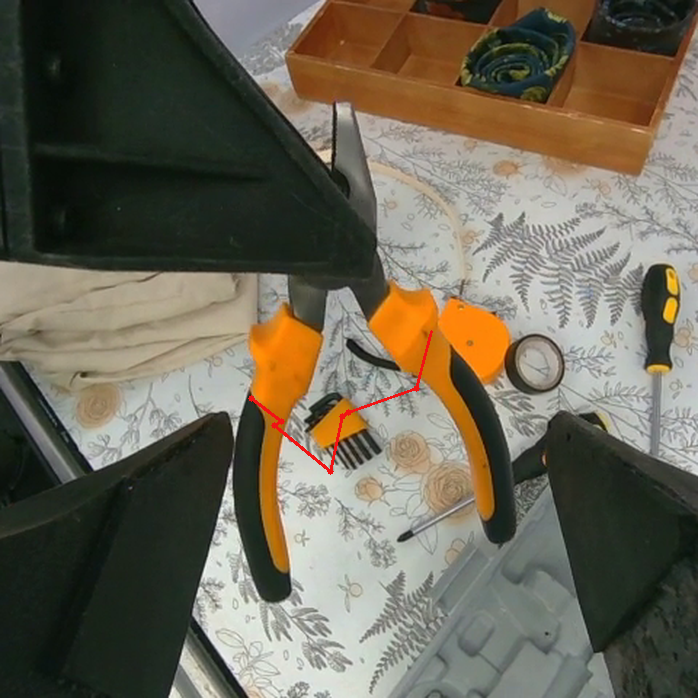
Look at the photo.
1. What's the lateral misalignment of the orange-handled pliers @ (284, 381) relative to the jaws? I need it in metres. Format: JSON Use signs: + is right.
{"right_m": -0.029}
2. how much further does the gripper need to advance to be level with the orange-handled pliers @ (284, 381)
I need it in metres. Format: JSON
{"value_m": 0.016}
